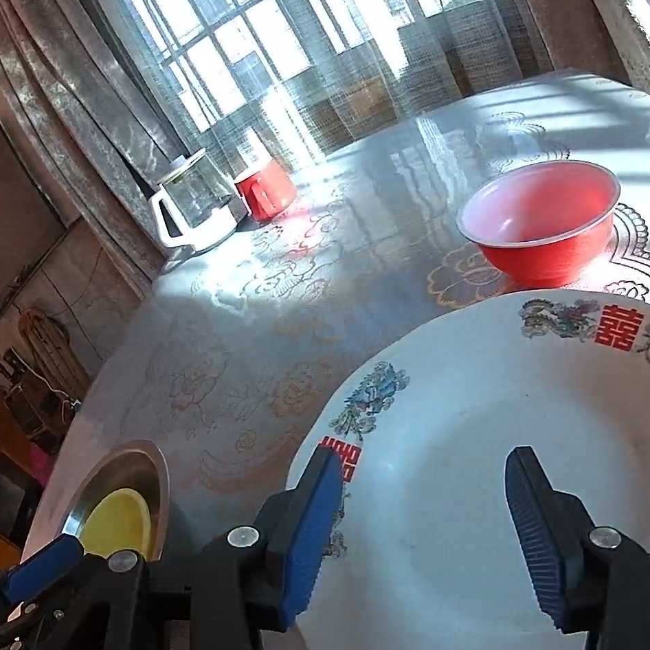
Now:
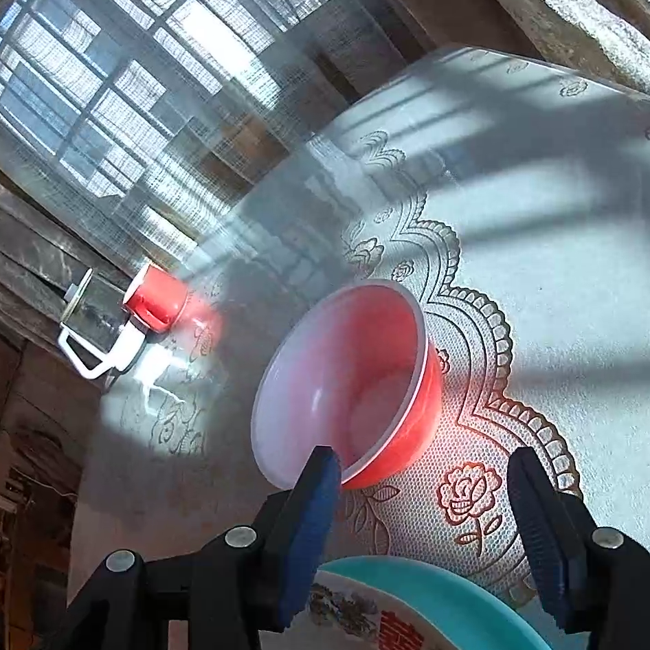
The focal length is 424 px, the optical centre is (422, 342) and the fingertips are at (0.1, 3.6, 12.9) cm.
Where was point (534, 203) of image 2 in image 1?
out of view
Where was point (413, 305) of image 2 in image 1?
[609, 176]
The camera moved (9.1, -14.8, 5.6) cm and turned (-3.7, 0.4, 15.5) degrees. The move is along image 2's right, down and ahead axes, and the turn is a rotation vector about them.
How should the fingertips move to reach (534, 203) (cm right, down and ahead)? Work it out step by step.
Same point in image 1: out of view, so can't triangulate
Depth by eye ≈ 26.5 cm
Right of the camera ≈ 7.5 cm
Down from the camera ≈ -9.3 cm
Offset = (right, down, depth) − fingertips = (7.5, -9.3, 26.5) − (0.1, 3.6, 12.9) = (7.4, -12.9, 13.6) cm
Between the fingers? no
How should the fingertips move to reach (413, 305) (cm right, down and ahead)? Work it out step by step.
Same point in image 1: (609, 176)
Lens distortion: too large to triangulate
Depth by eye ≈ 18.9 cm
Right of the camera = (x − centre x) × depth ÷ focal length = (413 − 422) × 18.9 ÷ 424 = -0.4 cm
Down from the camera = (y − centre y) × depth ÷ focal length = (305 − 342) × 18.9 ÷ 424 = -1.6 cm
Offset = (right, down, depth) − fingertips = (-0.4, -1.6, 18.9) − (0.1, 3.6, 12.9) = (-0.5, -5.2, 6.0) cm
Between the fingers? no
